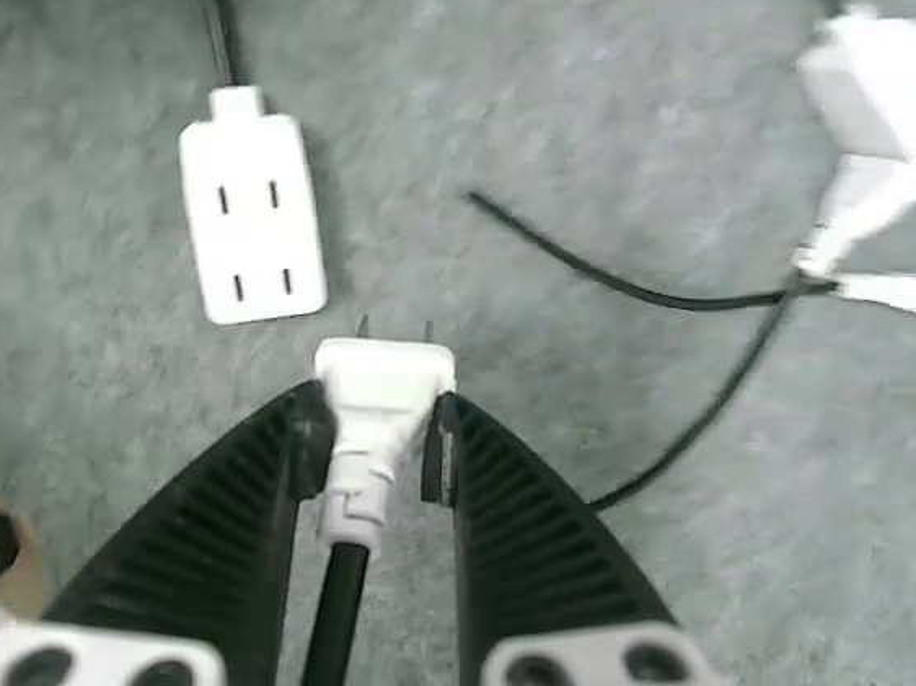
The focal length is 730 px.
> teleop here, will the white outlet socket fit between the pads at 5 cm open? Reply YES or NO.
YES.
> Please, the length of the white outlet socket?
5.6 cm.
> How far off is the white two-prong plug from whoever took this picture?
12.5 cm.
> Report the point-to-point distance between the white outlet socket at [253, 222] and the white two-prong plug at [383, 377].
7.0 cm.
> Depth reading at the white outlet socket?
17.7 cm.
